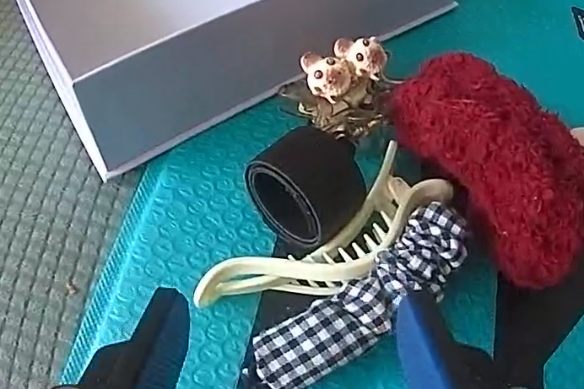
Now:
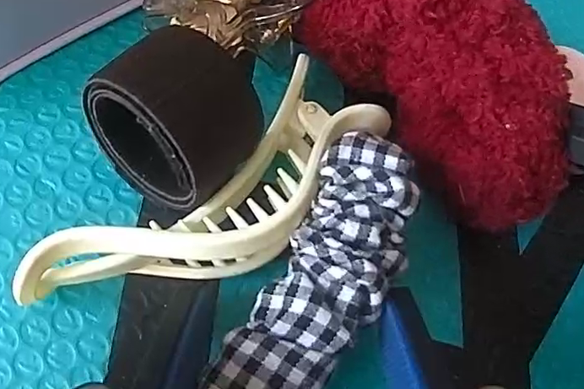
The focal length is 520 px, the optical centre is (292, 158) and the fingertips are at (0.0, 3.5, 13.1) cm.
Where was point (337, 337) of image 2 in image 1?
[383, 324]
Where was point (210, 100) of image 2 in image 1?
[333, 177]
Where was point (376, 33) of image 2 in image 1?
[447, 140]
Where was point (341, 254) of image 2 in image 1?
[403, 274]
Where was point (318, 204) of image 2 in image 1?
[401, 242]
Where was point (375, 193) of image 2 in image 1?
[438, 245]
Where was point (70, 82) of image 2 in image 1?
[226, 149]
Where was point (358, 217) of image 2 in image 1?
[422, 256]
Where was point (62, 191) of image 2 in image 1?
[221, 225]
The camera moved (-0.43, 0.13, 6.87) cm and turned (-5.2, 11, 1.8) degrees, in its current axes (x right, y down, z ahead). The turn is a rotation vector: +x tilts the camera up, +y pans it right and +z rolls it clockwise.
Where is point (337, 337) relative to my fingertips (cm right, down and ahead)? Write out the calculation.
In image 1: (383, 324)
Lens distortion: small
With the camera's turn undone = (383, 324) rotated by (5.2, -11, -1.8) degrees = (285, 270)
Parallax in y = 270 - 337 = -67 px
Pixels from centre = 270 - 158 = 112 px
Depth = (focal length * move down - pixels from centre * move ahead) / parallax = (520 * 0.13 - 112 * 6.87) / (-67) = (67.6 - 769.44) / (-67) = -701.84 / (-67) = 10.5 cm
Right of the camera ~ 1.0 cm
Down from the camera ~ 3.8 cm
Offset = (right, down, depth) - fingertips = (1.0, 3.8, 10.5) - (0.0, 3.5, 13.1) = (1.0, 0.3, -2.6) cm
If I closed now, would that point be between the fingertips? maybe
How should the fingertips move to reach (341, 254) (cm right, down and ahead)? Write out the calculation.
In image 1: (403, 274)
Lens distortion: too large to triangulate
Depth by eye ~ 11.3 cm
Right of the camera = (x - centre x) * depth / focal length = (341 - 292) * 11.3 / 520 = 1.1 cm
Down from the camera = (y - centre y) * depth / focal length = (254 - 158) * 11.3 / 520 = 2.1 cm
Offset = (right, down, depth) - fingertips = (1.1, 2.1, 11.3) - (0.0, 3.5, 13.1) = (1.1, -1.4, -1.8) cm
If I closed now, would that point be between the fingertips? maybe
